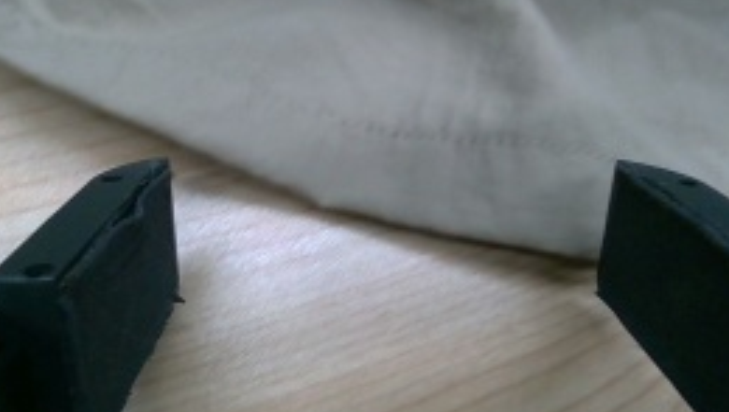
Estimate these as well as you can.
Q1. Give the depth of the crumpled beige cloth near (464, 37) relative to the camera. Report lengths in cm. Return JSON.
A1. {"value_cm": 13.1}

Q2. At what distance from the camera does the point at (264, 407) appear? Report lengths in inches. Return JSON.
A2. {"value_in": 4.0}

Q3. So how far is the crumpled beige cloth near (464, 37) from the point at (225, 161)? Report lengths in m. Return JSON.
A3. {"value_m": 0.058}

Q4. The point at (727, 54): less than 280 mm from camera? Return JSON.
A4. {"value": true}

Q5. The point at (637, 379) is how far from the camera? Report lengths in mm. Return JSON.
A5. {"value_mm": 112}

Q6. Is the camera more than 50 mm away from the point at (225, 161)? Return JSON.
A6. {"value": true}

